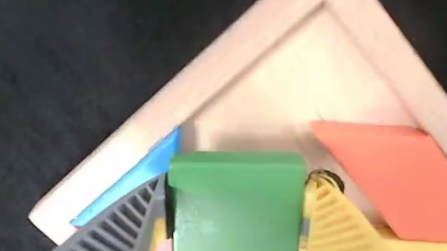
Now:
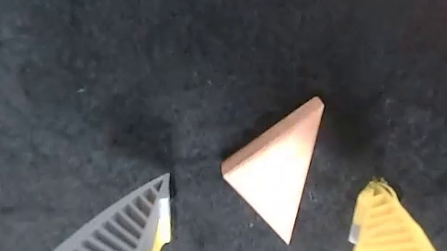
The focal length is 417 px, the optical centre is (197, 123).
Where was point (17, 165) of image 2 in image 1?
out of view
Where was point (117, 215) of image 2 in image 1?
on the gripper
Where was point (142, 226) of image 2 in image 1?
on the gripper
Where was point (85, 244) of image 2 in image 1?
on the gripper
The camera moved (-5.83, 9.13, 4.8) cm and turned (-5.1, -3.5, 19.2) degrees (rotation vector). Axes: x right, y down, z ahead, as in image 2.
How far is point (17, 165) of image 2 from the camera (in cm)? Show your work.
In image 1: out of view, so can't triangulate
Depth ≈ 12.9 cm
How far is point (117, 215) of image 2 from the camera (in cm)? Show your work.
In image 1: it moves with the camera, so can't triangulate
Depth ≈ 10.5 cm
